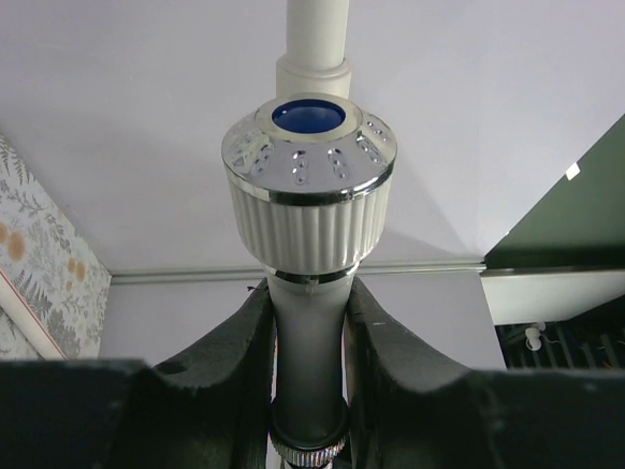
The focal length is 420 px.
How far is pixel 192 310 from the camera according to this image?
3.268 ft

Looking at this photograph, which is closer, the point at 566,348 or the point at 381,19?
the point at 381,19

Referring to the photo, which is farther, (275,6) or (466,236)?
(466,236)

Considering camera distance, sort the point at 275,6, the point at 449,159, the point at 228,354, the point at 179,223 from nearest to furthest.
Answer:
the point at 228,354, the point at 275,6, the point at 449,159, the point at 179,223

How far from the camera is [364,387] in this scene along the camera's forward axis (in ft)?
0.28

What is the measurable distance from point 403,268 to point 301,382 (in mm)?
1005

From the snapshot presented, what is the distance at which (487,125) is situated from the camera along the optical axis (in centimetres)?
66.2

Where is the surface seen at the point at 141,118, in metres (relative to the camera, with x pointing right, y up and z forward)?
(-0.238, 0.161, 0.584)

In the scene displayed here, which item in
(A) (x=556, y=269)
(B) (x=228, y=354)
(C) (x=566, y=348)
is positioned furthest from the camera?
(C) (x=566, y=348)

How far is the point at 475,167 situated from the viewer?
0.76m

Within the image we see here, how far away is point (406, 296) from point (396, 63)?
2.170 feet

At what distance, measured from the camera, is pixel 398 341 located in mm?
89

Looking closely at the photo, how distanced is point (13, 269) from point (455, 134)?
0.69 m

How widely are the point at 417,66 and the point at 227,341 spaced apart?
0.54 m

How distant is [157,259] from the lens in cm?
95.6

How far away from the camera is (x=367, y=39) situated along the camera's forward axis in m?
0.51

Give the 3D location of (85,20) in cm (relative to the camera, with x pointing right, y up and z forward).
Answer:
(-24.6, 23.2, 45.3)

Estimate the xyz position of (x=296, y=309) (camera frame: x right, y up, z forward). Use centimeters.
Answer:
(-0.4, -2.0, 11.0)

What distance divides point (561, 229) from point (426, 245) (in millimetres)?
663

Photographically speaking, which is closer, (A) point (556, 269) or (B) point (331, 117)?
(B) point (331, 117)

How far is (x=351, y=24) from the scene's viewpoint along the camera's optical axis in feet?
1.59

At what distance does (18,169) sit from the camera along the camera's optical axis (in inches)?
24.08

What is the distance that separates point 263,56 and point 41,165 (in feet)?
1.30
